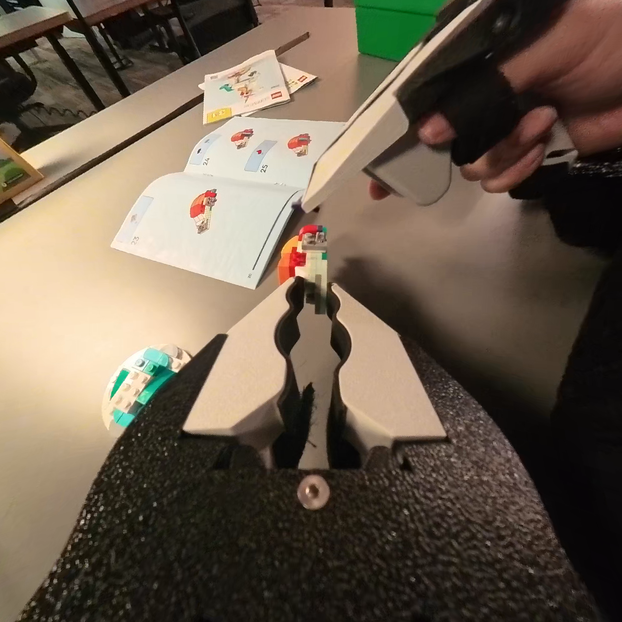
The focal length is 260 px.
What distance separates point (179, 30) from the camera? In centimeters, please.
Around 228.9 cm.

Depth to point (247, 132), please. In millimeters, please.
Around 326 mm.

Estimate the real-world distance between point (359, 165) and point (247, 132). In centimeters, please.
Around 27.1 cm.

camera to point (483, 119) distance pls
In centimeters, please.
Around 10.8 cm.

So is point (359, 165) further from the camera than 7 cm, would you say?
Yep.

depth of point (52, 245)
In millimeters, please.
Around 280 mm.

